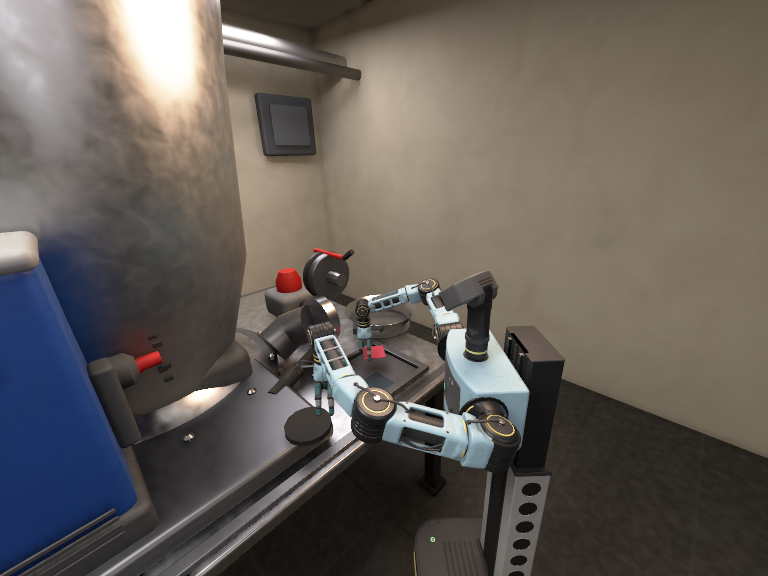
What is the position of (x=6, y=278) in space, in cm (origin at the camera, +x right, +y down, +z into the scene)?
(-64.5, -1.6, 55.7)

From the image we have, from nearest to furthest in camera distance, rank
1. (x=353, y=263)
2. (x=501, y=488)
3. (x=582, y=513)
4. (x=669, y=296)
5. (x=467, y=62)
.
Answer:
(x=501, y=488) → (x=582, y=513) → (x=669, y=296) → (x=467, y=62) → (x=353, y=263)

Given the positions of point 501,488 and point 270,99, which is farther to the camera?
point 270,99

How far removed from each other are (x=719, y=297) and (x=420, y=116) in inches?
99.47

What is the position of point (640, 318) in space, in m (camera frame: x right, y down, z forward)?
(1.745, 0.207, 2.217)

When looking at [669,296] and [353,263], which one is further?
[353,263]

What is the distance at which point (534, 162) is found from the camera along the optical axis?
94.64 inches

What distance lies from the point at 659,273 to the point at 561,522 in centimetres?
159.8

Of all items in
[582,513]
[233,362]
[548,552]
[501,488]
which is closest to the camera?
[501,488]

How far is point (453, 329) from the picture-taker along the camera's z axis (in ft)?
3.484

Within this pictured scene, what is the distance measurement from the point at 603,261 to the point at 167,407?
2631 mm

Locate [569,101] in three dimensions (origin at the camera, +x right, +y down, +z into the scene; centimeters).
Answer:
(122.4, -123.1, 215.0)

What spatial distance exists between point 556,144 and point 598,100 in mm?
321

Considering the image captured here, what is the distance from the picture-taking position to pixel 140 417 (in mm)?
1124

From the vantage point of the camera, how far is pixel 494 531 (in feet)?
3.822

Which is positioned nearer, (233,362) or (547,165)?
(233,362)

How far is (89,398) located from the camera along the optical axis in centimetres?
68.7

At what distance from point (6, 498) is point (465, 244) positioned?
292.0 centimetres

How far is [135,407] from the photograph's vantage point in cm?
110.0

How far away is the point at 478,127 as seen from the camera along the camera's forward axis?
2620 mm

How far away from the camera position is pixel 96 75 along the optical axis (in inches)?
29.02

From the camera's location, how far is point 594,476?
190.2 cm

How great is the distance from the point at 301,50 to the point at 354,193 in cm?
143.7
